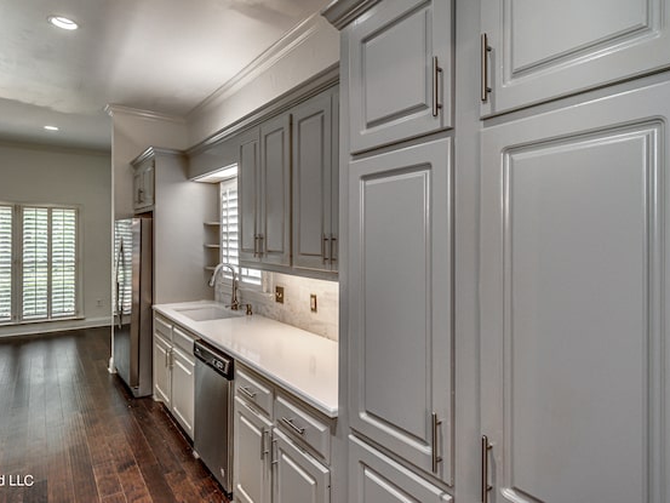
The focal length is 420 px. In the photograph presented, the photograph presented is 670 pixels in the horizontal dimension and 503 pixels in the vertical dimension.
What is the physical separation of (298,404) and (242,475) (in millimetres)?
783

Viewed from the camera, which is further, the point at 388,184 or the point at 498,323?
the point at 388,184

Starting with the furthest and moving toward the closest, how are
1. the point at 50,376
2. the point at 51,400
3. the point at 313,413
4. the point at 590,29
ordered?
the point at 50,376
the point at 51,400
the point at 313,413
the point at 590,29

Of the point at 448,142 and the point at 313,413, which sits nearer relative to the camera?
the point at 448,142

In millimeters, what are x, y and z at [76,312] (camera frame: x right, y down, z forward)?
(-4371, 1025, 6989)

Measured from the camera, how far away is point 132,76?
3597 mm

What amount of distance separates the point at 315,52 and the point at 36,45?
2.09 metres

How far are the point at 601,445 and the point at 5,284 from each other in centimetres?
792

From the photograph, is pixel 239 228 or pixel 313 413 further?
pixel 239 228

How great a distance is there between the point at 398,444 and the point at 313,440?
20.4 inches

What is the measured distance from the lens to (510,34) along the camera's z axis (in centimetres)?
102

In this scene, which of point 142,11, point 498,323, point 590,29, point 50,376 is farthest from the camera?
point 50,376

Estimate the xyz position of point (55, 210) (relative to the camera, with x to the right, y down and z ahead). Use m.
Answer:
(-4.62, -0.68, 6.79)

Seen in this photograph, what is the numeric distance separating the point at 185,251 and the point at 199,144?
1.07 meters

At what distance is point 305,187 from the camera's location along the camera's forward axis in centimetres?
234

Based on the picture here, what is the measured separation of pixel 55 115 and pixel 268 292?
3.71 metres

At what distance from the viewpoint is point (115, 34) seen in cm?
286

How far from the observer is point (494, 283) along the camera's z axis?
1.07 m

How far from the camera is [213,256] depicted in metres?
4.34

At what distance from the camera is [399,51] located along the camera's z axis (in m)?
1.32

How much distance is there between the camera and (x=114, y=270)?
4625 mm

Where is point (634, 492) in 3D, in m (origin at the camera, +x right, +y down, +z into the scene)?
(0.57, 0.46, 0.83)

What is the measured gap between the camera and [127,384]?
13.7ft
